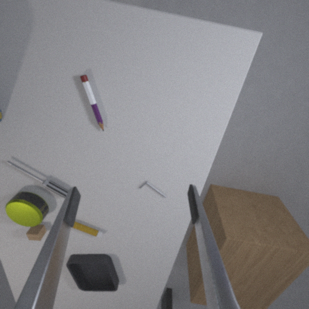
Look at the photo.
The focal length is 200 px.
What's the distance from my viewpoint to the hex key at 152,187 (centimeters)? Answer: It's about 42.1 centimeters away.
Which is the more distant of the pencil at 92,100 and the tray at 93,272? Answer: The farther one is the tray.
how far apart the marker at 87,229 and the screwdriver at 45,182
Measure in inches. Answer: My estimate is 6.3 inches.
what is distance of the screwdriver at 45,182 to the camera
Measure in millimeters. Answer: Looks like 422 millimeters.
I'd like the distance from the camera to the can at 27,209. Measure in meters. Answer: Approximately 0.436 meters.
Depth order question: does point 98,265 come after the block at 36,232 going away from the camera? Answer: yes
